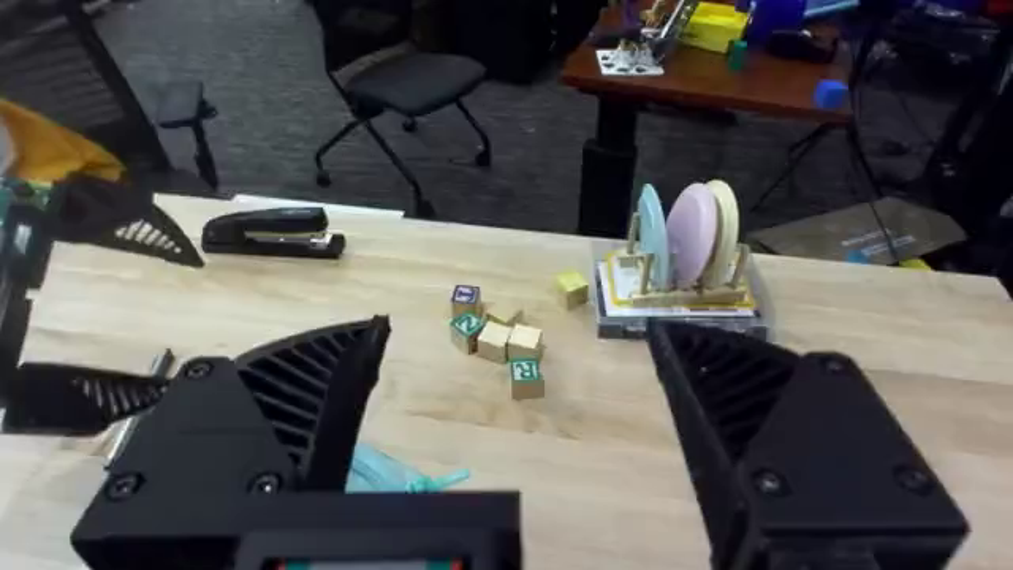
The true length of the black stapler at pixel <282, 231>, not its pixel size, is six inches.
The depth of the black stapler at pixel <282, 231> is twenty-nine inches.
